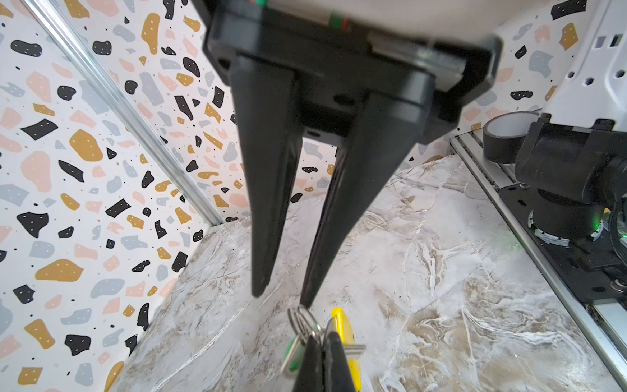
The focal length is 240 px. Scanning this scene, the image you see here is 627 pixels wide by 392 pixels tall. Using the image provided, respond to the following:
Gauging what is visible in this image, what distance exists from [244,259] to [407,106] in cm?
55.0

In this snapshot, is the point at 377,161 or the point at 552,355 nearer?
the point at 377,161

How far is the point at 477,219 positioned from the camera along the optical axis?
15.16 inches

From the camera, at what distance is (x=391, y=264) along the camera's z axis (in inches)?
15.19

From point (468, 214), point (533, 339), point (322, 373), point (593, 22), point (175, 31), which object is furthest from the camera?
point (175, 31)

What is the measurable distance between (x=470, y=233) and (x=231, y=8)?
415 mm

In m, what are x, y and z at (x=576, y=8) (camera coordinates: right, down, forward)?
(0.469, -0.311, 0.438)

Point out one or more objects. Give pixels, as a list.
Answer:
- small split ring (302, 319)

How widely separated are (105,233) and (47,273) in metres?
0.115

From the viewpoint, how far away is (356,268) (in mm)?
410

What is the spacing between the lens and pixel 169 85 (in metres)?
0.609

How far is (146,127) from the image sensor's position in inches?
26.25

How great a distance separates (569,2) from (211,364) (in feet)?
2.790

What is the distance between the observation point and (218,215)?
80.6cm

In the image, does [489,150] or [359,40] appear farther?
[489,150]

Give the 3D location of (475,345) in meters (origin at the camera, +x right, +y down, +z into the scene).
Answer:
(0.185, 0.159, 0.259)

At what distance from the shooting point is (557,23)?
1.483ft

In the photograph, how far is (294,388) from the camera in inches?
2.56
